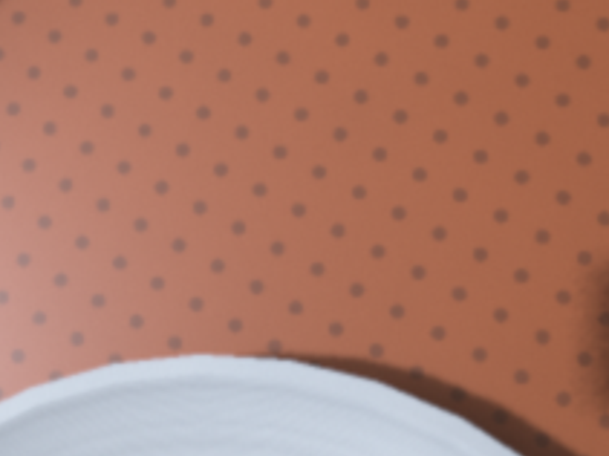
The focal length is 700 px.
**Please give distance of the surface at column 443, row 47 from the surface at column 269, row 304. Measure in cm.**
6.1 cm.

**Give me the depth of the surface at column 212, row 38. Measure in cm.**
14.7 cm.

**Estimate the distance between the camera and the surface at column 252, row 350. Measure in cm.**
13.4 cm.

